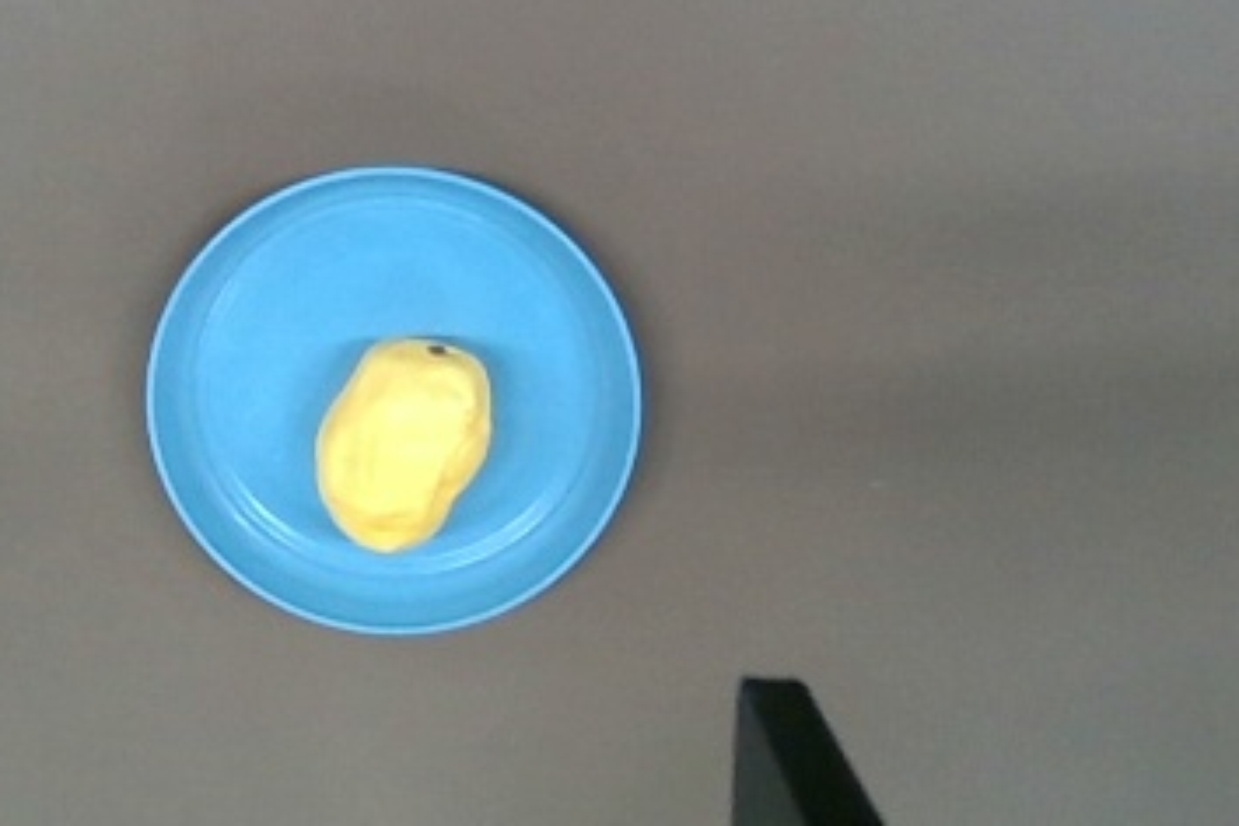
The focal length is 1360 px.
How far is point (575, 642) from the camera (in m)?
0.585
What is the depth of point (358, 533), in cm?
54.4
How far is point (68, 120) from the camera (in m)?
0.542
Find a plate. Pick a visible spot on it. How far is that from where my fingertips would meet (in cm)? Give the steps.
Where the fingertips would meet: at (349, 708), depth ≈ 16.4 cm
Plate: at (348, 260), depth ≈ 54.7 cm
Ahead = object depth − fingertip depth = 54.7 − 16.4 = 38.3 cm
Right of the fingertips ≈ -2.6 cm
Down from the fingertips ≈ -4.2 cm
Straight-line distance = √(ahead² + right² + down²) = √(38.3² + (-2.6)² + (-4.2)²) = 38.6 cm
